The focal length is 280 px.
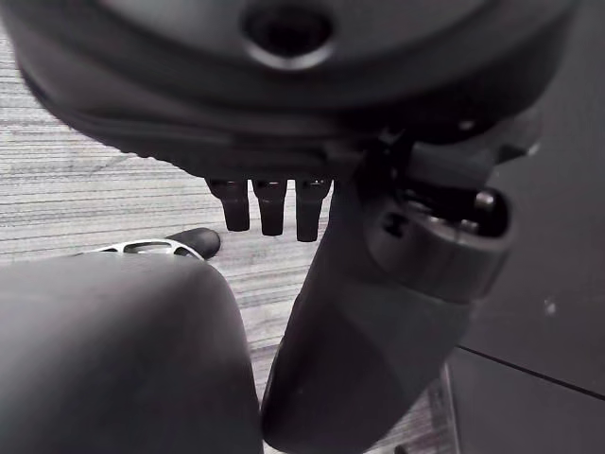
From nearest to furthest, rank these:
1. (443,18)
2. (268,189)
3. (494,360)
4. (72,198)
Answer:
(443,18) < (268,189) < (494,360) < (72,198)

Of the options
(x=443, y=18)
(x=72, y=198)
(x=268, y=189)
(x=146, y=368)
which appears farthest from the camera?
(x=72, y=198)

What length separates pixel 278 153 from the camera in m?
0.06

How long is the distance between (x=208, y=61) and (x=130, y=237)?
59.8 centimetres

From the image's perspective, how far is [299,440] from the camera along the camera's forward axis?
0.08 meters

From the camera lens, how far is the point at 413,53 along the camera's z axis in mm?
39

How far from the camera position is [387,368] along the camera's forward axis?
2.69 inches

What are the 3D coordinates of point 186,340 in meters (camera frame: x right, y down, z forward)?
(-0.031, 0.028, 0.077)

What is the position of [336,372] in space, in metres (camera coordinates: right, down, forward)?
(0.008, 0.034, 0.071)

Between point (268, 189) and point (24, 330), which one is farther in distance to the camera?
point (268, 189)

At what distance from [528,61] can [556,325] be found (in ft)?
1.24

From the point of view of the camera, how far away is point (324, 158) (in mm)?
62

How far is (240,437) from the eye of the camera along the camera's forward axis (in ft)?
0.26

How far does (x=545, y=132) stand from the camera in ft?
0.95

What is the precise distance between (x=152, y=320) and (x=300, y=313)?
0.05 meters

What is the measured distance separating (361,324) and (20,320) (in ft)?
0.32

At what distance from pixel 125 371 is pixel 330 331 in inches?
2.25

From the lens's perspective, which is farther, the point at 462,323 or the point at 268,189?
the point at 268,189

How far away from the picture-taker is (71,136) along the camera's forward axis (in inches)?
20.94

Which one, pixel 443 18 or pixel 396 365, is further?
pixel 396 365

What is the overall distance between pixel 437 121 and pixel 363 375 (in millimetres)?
59

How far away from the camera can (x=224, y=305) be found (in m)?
0.10

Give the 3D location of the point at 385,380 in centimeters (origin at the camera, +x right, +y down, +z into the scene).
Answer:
(2.0, 3.5, 7.0)
